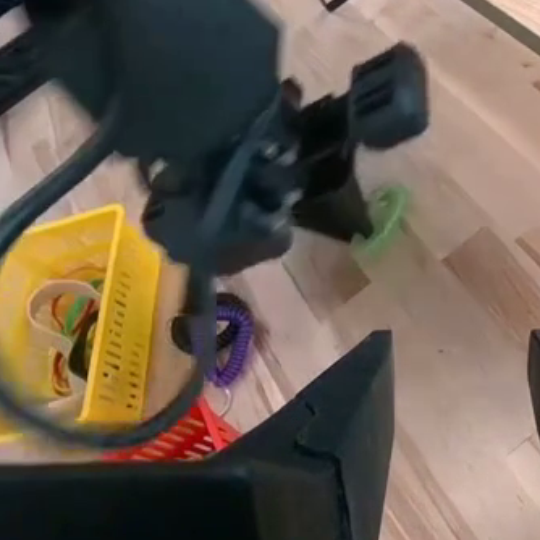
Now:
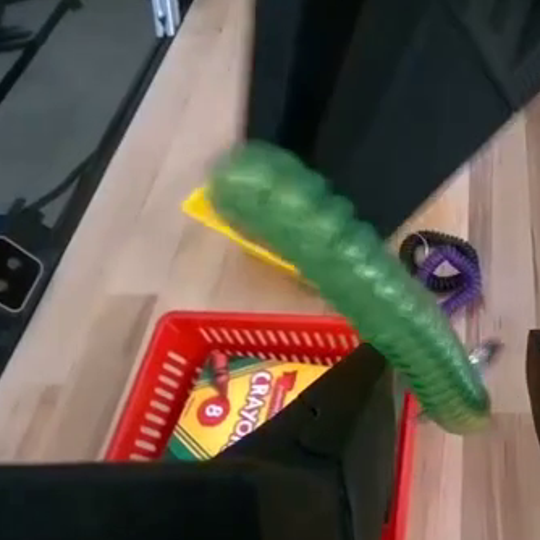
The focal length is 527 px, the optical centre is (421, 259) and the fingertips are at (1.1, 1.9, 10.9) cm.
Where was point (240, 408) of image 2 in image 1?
out of view
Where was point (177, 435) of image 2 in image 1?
out of view
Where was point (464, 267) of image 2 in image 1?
[232, 316]
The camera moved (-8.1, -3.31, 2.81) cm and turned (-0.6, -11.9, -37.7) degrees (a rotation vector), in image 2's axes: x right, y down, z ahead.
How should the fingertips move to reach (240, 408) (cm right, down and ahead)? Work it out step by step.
In image 1: out of view, so can't triangulate
Depth by eye ≈ 28.1 cm
Right of the camera = (x - centre x) * depth / focal length = (240 - 421) * 28.1 / 527 = -9.7 cm
Down from the camera = (y - centre y) * depth / focal length = (408 - 259) * 28.1 / 527 = 7.9 cm
Offset = (right, down, depth) - fingertips = (-9.7, 7.9, 28.1) - (1.1, 1.9, 10.9) = (-10.8, 6.0, 17.2) cm
Between the fingers? no
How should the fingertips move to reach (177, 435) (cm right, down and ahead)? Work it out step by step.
In image 1: out of view, so can't triangulate
Depth by eye ≈ 27.4 cm
Right of the camera ≈ -12.8 cm
Down from the camera ≈ 9.3 cm
Offset = (right, down, depth) - fingertips = (-12.8, 9.3, 27.4) - (1.1, 1.9, 10.9) = (-13.9, 7.4, 16.5) cm
Between the fingers? no
